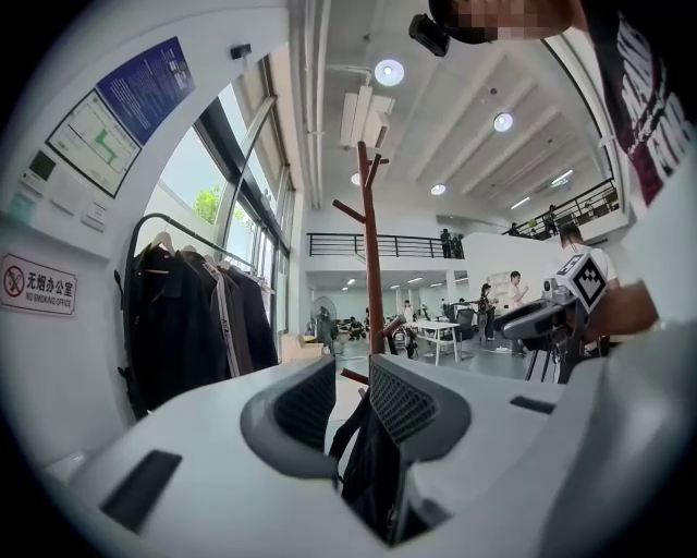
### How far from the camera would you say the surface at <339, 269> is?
around 5.1 meters

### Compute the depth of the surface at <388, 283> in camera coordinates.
around 5.8 meters

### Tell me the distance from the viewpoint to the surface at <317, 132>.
around 2.6 meters

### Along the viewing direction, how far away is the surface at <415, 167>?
around 4.9 meters

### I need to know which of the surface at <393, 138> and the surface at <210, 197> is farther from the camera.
the surface at <393, 138>

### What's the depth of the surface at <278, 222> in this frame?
around 3.0 meters

